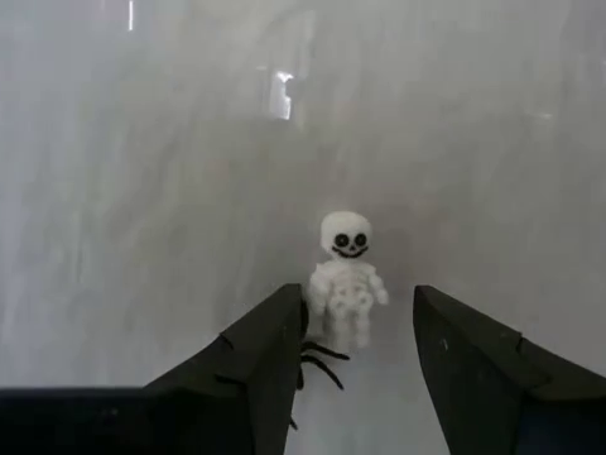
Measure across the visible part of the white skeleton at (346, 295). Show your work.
Real span ≈ 3.7 cm
Edges: (334, 350), (365, 217)
Span in pixels = √((365 − 334)² + (350 − 217)²) = 137 px
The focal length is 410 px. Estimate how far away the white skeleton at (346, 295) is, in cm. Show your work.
Distance = focal length × real span ÷ span in pixels = 410 × 3.7 ÷ 137 = 11.1 cm
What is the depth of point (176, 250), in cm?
10.0
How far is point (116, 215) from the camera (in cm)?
9.6
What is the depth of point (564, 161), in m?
0.119
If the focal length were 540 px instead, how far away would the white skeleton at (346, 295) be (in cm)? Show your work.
Distance = focal length × real span ÷ span in pixels = 540 × 3.7 ÷ 137 = 14.6 cm
